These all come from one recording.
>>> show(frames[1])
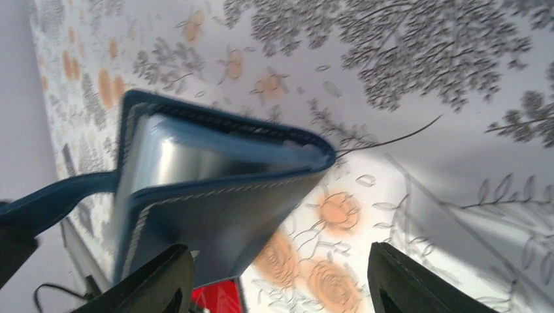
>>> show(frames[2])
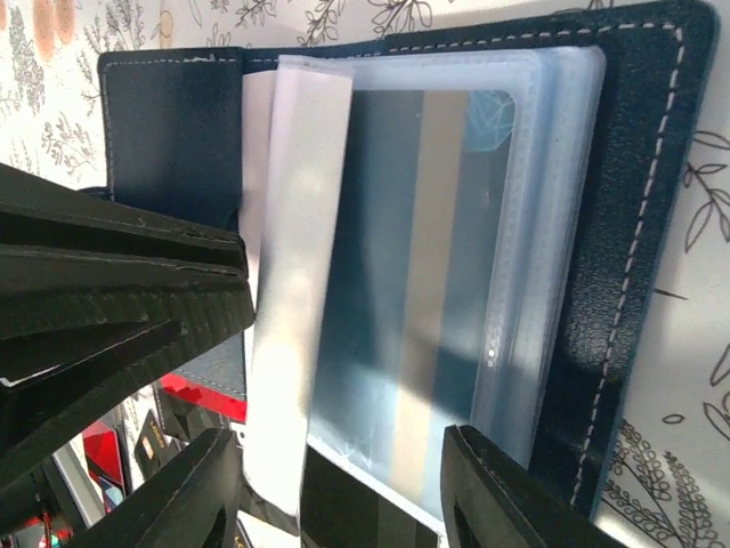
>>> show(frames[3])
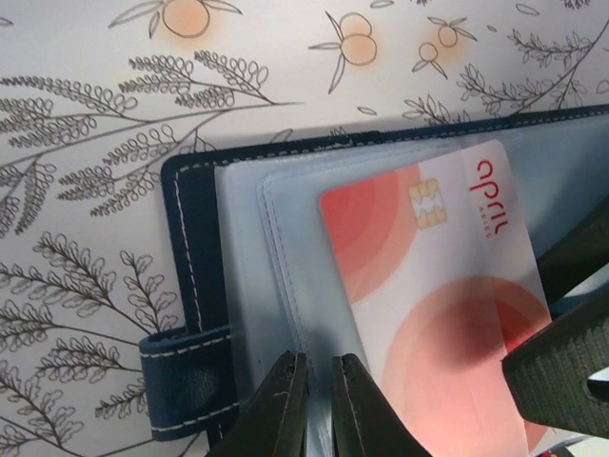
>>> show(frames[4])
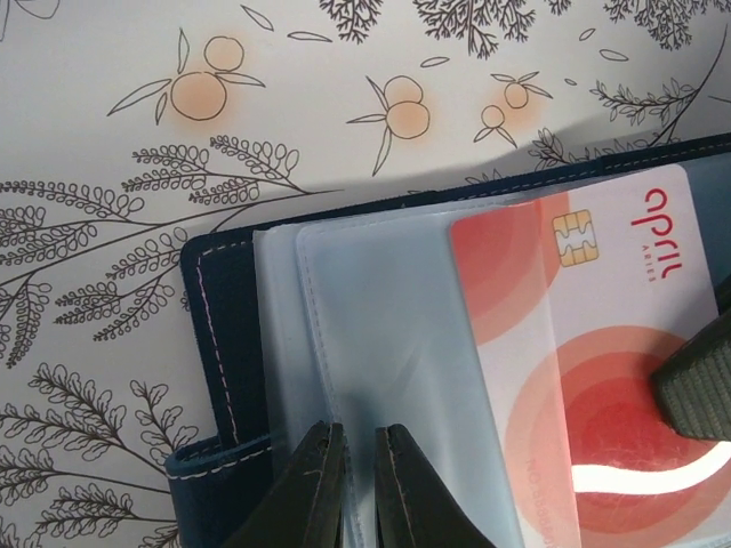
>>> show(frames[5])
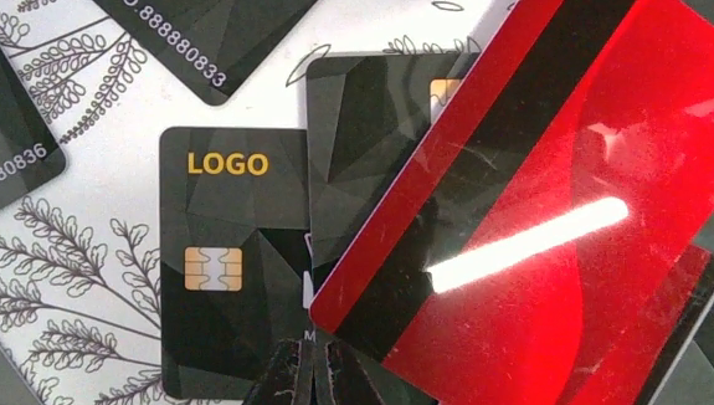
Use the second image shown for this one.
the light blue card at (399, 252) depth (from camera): 0.10 metres.
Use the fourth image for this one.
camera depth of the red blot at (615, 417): 0.11 metres.
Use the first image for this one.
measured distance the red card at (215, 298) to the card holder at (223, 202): 0.15 metres.
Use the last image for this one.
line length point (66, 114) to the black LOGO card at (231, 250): 0.04 metres.
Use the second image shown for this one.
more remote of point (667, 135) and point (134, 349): Point (134, 349).
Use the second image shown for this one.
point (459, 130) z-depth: 0.08 metres.
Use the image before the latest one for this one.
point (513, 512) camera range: 0.11 metres.
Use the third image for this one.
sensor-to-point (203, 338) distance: 0.10 metres.
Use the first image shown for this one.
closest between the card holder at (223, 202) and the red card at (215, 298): The card holder.
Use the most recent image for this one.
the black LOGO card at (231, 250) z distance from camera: 0.10 metres.
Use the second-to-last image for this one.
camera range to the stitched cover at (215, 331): 0.10 metres.
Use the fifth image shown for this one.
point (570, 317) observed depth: 0.11 metres.
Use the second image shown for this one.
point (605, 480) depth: 0.09 metres.
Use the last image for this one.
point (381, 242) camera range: 0.10 metres.
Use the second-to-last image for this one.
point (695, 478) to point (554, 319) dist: 0.05 metres.
